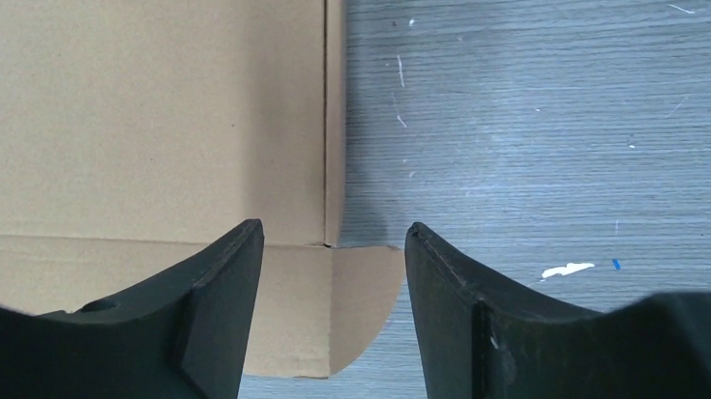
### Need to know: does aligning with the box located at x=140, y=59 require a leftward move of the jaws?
Yep.

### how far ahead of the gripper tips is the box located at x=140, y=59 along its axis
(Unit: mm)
Approx. 66 mm.

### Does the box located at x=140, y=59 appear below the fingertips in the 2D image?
Nope.

